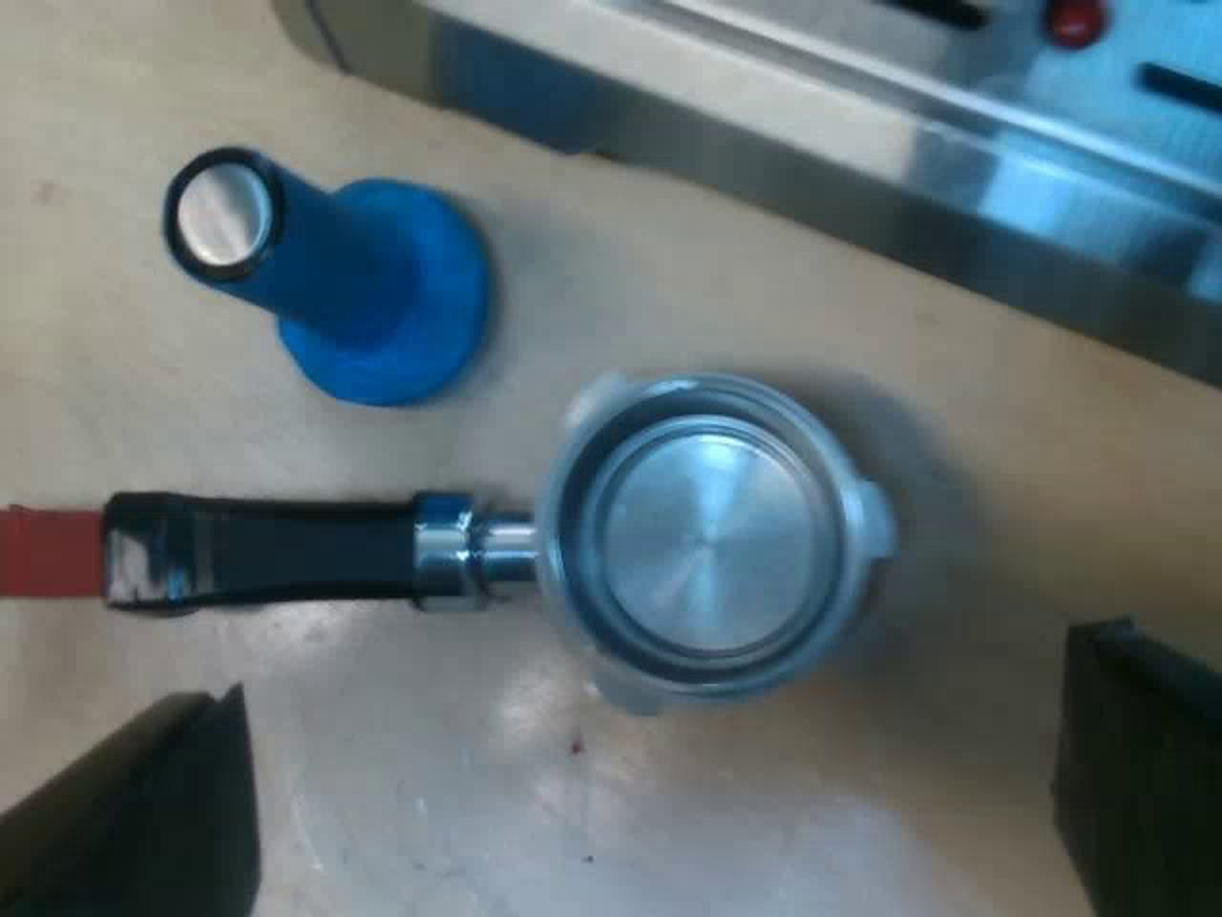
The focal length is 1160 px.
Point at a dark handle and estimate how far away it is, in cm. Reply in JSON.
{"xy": [180, 553], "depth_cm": 24.5}
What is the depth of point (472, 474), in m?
0.260
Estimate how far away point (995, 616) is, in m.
0.230
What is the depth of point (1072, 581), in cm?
22.8
